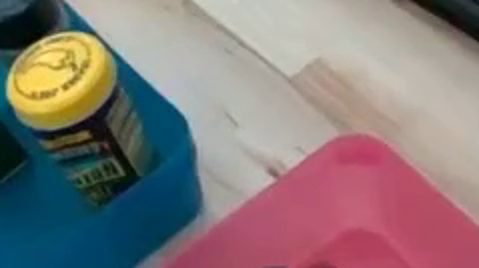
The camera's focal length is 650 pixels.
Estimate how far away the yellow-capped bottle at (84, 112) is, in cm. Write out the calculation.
True size ≈ 4.6 cm
Endpoints: (42, 146), (119, 85)
Size in the image = √((119 − 42)² + (146 − 85)²) = 98 px
Distance from the camera = focal length × true size ÷ size in the image = 650 × 4.6 ÷ 98 = 30.5 cm
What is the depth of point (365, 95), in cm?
38.8
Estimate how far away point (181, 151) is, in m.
0.312
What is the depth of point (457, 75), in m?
0.383
